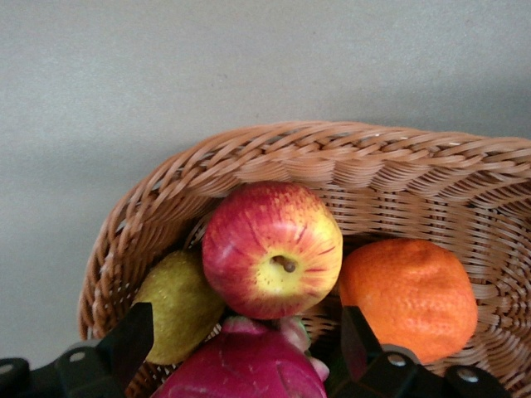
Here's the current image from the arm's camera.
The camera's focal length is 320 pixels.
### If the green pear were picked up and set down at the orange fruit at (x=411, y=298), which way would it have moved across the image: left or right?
right

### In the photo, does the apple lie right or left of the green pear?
right

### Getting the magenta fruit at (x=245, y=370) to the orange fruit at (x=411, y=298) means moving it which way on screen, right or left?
right

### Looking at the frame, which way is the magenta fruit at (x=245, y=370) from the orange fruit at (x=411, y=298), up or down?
down

